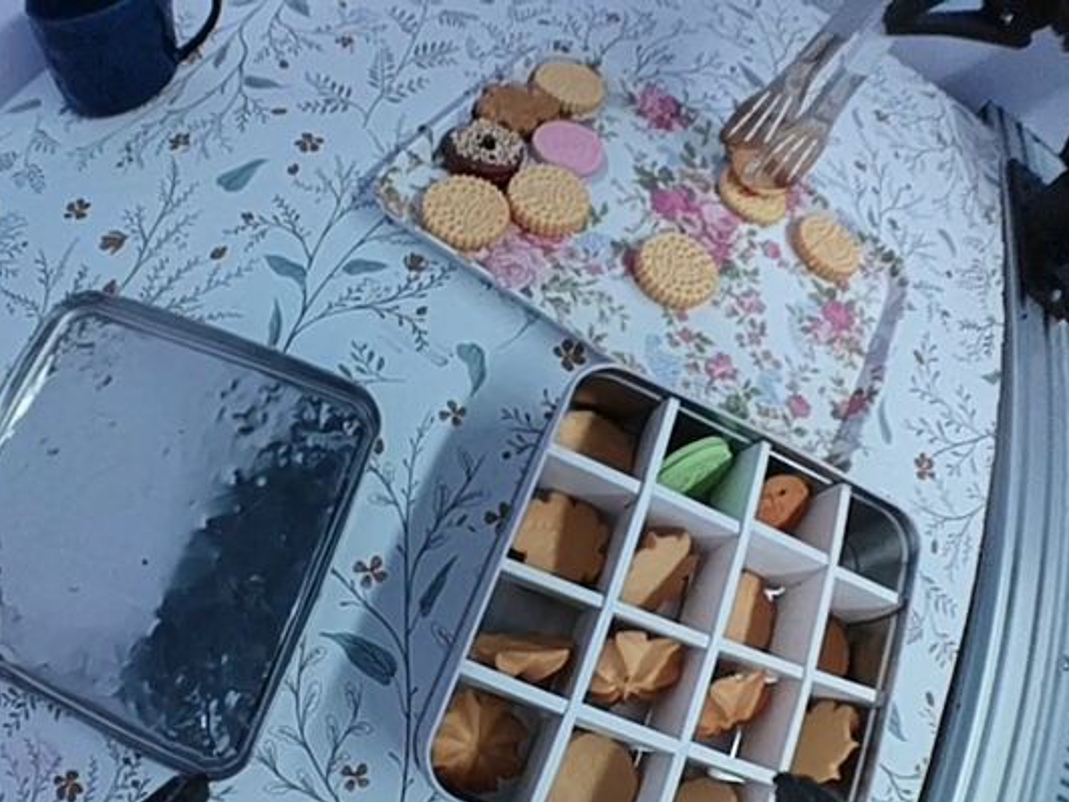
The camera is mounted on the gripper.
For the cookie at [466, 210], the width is 5 cm.
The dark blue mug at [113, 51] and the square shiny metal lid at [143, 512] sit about 27 cm from each other.
